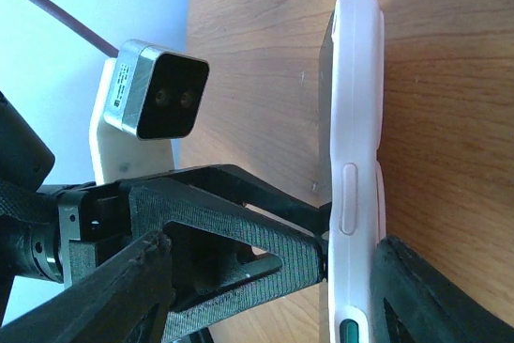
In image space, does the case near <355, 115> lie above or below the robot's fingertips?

above

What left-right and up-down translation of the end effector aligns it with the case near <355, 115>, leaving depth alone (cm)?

right by 2.1; up by 3.1

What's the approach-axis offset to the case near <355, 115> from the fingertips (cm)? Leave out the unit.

1.5

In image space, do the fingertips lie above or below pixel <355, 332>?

above

